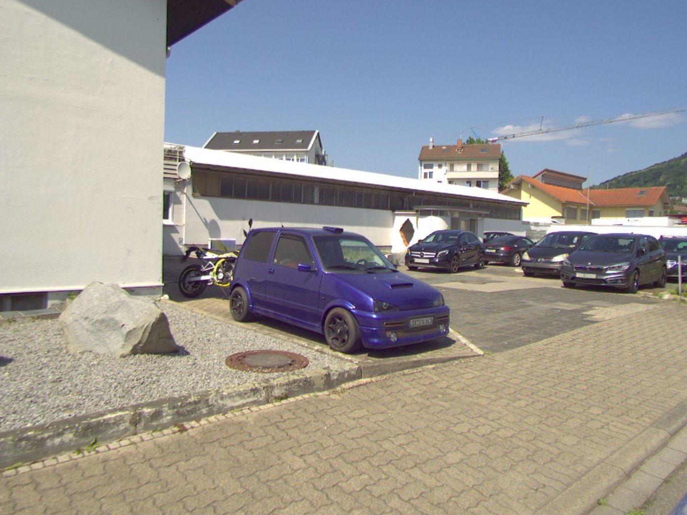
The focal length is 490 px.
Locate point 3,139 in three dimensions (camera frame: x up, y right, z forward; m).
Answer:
(1.56, -4.71, 6.50)

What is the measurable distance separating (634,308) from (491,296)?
2.68 meters

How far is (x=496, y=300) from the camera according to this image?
10.7 meters

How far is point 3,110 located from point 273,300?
4516mm

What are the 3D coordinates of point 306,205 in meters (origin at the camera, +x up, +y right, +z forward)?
(2.33, -1.73, 22.71)

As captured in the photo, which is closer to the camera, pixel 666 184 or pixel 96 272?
pixel 96 272

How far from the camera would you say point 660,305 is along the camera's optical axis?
10621 mm

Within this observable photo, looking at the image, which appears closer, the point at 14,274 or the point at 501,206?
the point at 14,274

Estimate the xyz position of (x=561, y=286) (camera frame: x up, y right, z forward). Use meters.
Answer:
(-0.77, 6.20, 14.52)

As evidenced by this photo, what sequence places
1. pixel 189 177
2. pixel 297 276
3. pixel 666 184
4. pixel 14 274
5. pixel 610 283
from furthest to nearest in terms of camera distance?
pixel 666 184 → pixel 189 177 → pixel 610 283 → pixel 14 274 → pixel 297 276

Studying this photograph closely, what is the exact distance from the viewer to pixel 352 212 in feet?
81.2

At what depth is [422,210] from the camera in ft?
80.9

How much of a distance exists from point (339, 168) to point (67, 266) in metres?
22.3

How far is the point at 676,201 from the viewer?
6219 cm

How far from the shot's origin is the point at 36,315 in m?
5.89

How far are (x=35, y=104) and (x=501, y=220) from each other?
3166 centimetres

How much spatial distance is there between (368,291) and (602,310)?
20.0 feet

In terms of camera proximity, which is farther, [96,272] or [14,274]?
[96,272]

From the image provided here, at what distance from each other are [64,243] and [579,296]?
1088 cm

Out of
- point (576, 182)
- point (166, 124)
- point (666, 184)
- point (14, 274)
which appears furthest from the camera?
point (576, 182)

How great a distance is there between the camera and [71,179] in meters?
7.16

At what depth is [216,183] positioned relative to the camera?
64.0ft

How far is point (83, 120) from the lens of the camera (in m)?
7.22
